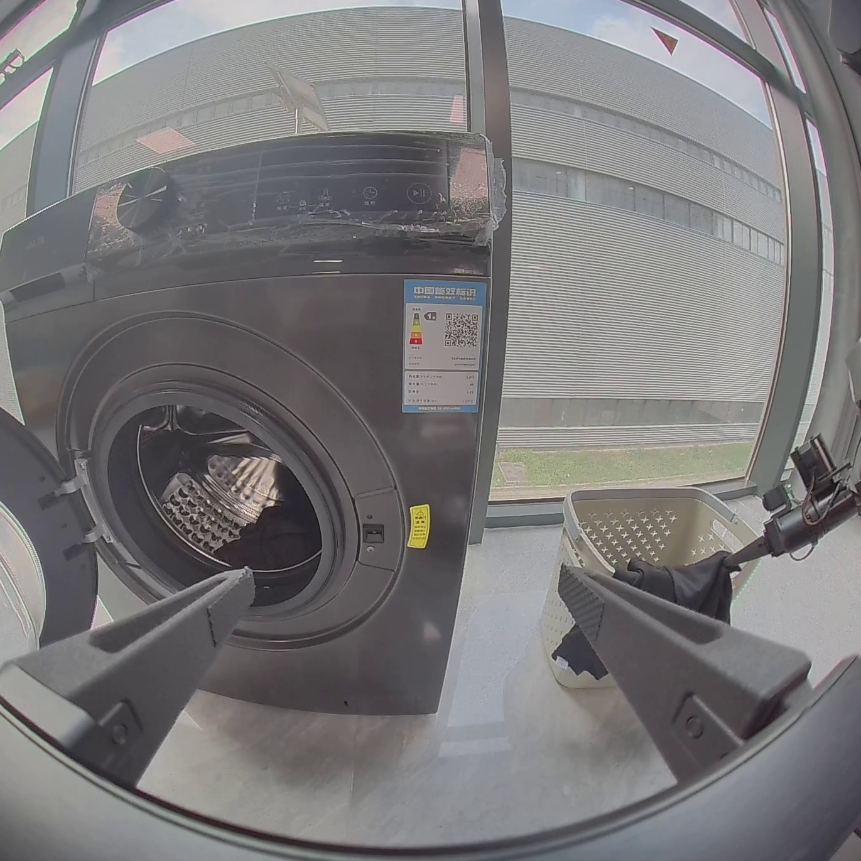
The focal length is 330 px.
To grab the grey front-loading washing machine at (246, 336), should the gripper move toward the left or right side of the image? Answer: left
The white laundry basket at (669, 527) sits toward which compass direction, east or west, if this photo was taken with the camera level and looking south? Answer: west
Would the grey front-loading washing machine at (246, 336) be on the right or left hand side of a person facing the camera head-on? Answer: right
